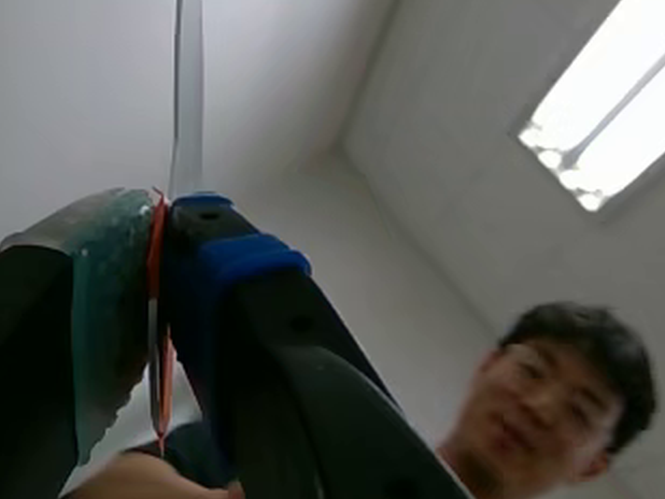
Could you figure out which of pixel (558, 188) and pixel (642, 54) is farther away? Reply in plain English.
Between pixel (558, 188) and pixel (642, 54), the greater distance from the camera belongs to pixel (558, 188).
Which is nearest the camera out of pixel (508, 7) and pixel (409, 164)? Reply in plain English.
Looking at pixel (508, 7) and pixel (409, 164), the camera sits closer to pixel (508, 7).
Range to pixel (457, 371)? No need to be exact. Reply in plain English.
Along the camera's viewing axis, pixel (457, 371) is 2.6 meters out.
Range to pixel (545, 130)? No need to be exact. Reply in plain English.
Judging by eye, pixel (545, 130) is 2.1 meters from the camera.
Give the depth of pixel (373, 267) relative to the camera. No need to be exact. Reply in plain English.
From the lens, pixel (373, 267) is about 2.7 meters away.
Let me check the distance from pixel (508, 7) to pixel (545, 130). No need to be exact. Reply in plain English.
The estimated distance from pixel (545, 130) to pixel (508, 7) is 0.3 meters.
